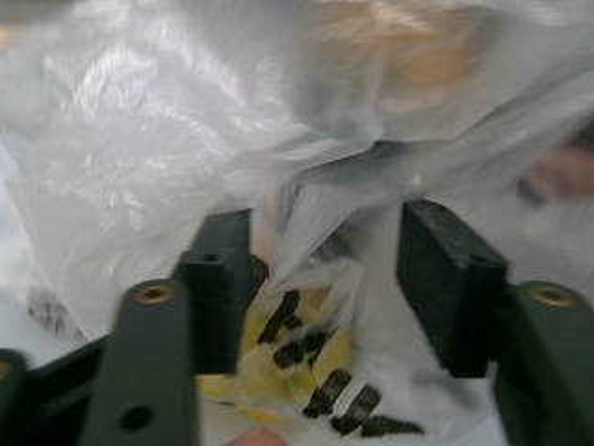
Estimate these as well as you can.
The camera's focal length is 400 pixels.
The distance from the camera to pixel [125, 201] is 11 cm.
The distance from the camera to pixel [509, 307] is 7 cm.
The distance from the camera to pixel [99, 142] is 12 cm.
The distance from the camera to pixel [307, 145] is 11 cm.
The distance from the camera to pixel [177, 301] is 7 cm.
